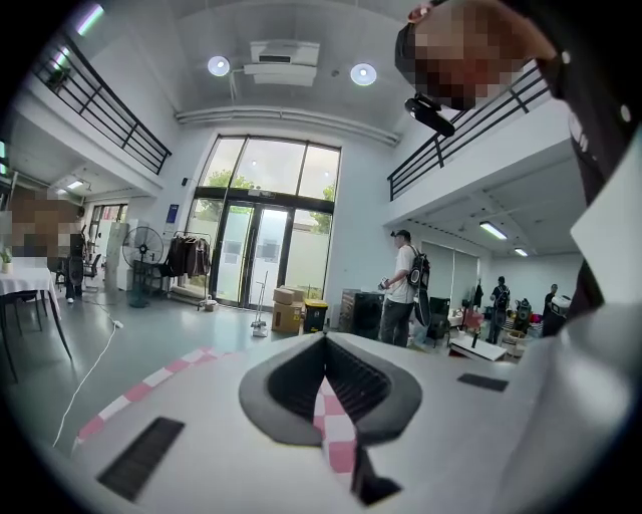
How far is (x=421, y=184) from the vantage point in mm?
2182

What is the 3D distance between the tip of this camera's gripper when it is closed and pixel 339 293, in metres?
3.230

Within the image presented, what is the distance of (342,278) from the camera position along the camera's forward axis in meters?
3.255

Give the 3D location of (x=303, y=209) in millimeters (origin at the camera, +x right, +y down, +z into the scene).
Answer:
(-420, -1126, 3411)

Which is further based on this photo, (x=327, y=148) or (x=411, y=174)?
(x=327, y=148)

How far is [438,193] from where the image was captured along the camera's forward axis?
71.54 inches

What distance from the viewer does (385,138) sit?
3.244 meters

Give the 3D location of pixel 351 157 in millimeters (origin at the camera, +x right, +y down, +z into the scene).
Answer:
(777, -2599, 3442)

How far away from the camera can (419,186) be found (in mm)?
2229

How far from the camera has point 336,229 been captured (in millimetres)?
3293

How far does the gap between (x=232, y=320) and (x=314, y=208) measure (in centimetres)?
292.7

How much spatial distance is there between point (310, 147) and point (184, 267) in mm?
4254

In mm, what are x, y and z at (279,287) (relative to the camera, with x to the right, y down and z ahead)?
(-872, 624, 3030)

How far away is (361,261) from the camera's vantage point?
3.322 m

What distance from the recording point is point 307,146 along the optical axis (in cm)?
354.6

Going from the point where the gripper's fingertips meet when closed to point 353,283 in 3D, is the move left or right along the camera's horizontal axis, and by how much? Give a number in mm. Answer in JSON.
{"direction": "right", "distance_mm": 704}

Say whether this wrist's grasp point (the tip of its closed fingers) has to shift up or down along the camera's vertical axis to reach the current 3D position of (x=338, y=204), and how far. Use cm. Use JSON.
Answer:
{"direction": "up", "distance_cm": 127.3}

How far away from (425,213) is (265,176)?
12.717 ft

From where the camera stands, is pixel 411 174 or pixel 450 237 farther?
pixel 450 237

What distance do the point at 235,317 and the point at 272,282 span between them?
1.079m

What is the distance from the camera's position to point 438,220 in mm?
3018

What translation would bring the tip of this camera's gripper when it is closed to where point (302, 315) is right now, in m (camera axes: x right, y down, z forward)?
(-0.361, 1.029, 2.577)

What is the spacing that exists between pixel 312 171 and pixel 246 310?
3731 mm

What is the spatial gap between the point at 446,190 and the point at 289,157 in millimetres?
3603
